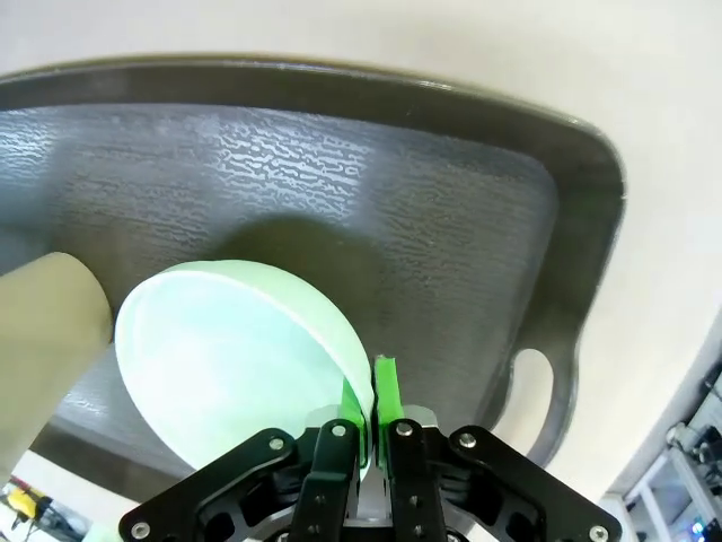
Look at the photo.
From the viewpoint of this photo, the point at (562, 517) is 7 cm away.
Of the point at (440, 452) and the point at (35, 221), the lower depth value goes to the point at (440, 452).
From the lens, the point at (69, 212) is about 17 cm away.
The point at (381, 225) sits 17 cm from the camera.
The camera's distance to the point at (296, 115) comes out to 15 cm.
